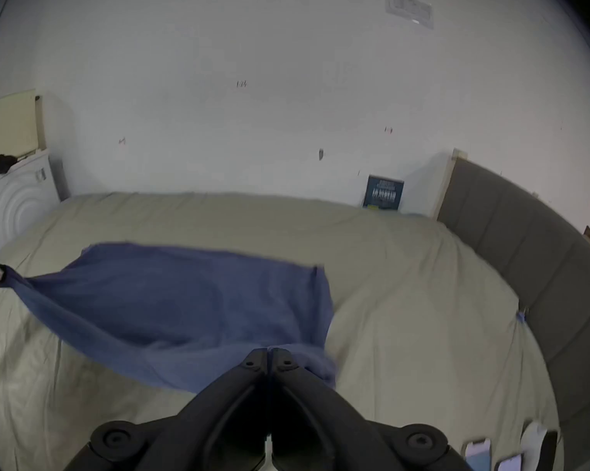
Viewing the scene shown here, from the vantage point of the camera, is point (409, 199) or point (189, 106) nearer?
point (189, 106)

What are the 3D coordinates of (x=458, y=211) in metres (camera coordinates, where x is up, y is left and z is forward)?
(0.113, -0.666, 0.741)

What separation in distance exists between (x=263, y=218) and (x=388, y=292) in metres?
0.439

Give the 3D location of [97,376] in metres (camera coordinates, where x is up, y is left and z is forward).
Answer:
(-0.215, 0.309, 0.195)

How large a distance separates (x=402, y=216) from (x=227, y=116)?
848mm

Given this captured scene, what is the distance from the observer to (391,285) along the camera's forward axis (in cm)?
45.7

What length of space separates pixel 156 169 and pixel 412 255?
3.764 feet

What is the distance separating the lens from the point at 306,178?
3.125 feet

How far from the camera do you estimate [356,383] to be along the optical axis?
0.871ft

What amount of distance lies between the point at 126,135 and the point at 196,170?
0.459m

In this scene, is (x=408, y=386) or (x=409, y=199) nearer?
(x=408, y=386)

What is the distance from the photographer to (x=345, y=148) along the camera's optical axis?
88.5 centimetres

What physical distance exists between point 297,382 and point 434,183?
3.693ft

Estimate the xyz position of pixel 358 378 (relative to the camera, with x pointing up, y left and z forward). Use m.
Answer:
(-0.210, -0.101, 0.273)

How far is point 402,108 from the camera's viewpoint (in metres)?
0.778

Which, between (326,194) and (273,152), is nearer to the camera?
(273,152)

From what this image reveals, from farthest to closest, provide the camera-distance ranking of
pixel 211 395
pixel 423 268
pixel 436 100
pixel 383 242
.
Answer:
pixel 436 100, pixel 383 242, pixel 423 268, pixel 211 395

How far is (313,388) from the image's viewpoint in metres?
0.068

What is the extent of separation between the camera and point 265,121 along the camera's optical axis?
0.836m

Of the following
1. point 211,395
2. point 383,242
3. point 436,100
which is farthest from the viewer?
point 436,100

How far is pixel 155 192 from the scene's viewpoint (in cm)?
97.9

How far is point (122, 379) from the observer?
0.209 metres

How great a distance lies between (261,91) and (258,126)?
0.154 meters
